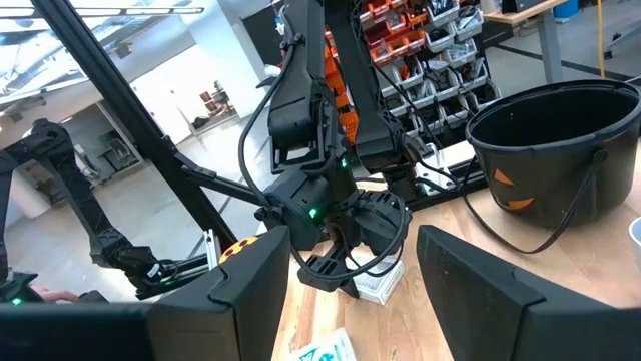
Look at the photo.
The spot at pixel column 374, row 38 is at a depth of 1.99 m.
Weighing the spot at pixel column 498, row 106 against the spot at pixel column 169, row 158 for camera distance, the nearer is the spot at pixel column 498, row 106.
In camera coordinates, the spot at pixel column 213, row 58 has a depth of 4.77 m.
